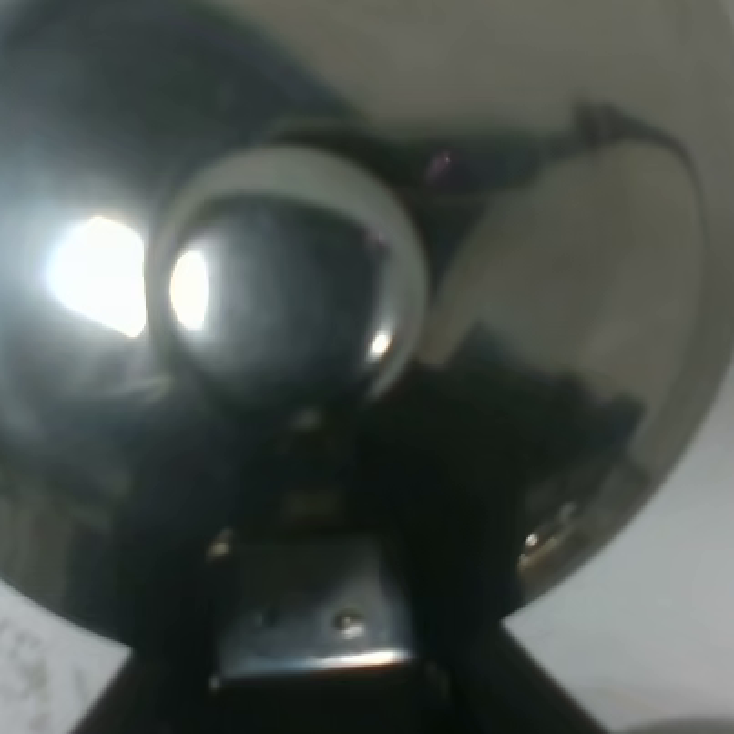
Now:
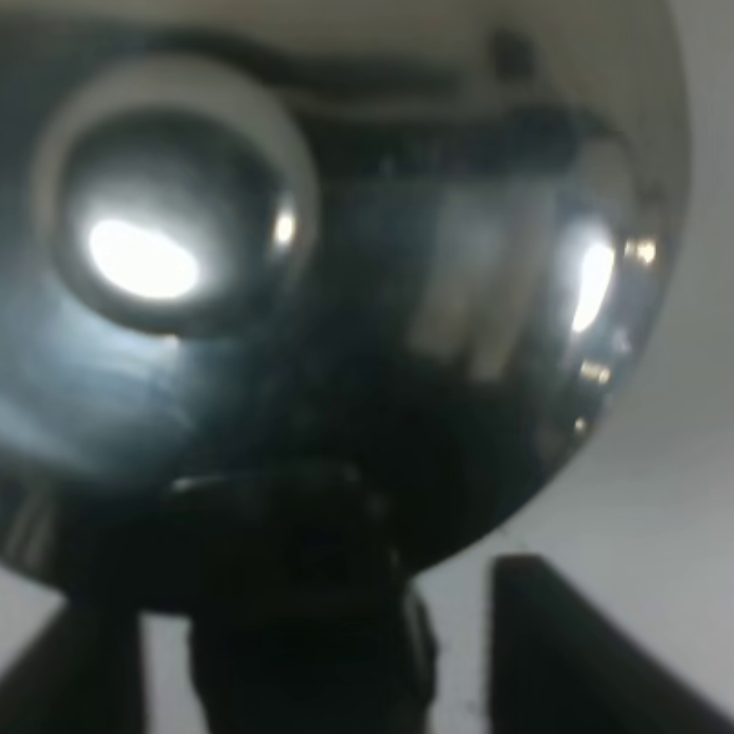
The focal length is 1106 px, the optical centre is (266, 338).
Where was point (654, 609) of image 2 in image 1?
out of view
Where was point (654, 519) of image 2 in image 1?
out of view
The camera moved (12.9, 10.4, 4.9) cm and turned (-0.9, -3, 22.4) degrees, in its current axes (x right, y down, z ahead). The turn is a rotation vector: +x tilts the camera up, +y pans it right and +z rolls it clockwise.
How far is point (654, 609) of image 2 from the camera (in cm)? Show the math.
Match in image 1: out of view, so can't triangulate
Depth by eye ≈ 18.0 cm
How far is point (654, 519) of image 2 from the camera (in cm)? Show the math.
Match in image 1: out of view, so can't triangulate
Depth by eye ≈ 17.9 cm
